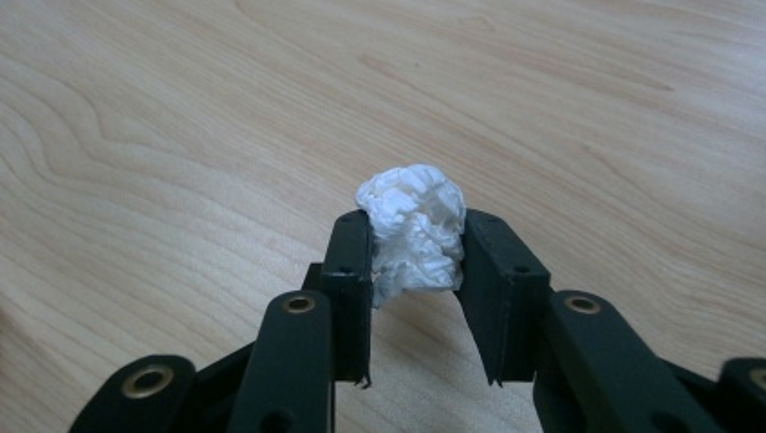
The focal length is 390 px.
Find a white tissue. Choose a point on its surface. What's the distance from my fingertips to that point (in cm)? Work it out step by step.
Where the fingertips would meet: at (413, 239), depth: about 11.2 cm
White tissue: at (411, 199), depth: about 9.7 cm
Forward = object depth - fingertip depth = 9.7 - 11.2 = -1.5 cm
Right of the fingertips: about -0.2 cm
Down from the fingertips: about -1.1 cm
Straight-line distance = sqrt(forward^2 + right^2 + down^2) = sqrt((-1.5)^2 + (-0.2)^2 + (-1.1)^2) = 1.9 cm
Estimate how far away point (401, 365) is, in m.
0.128
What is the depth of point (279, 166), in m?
0.168
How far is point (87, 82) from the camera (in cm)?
19.7
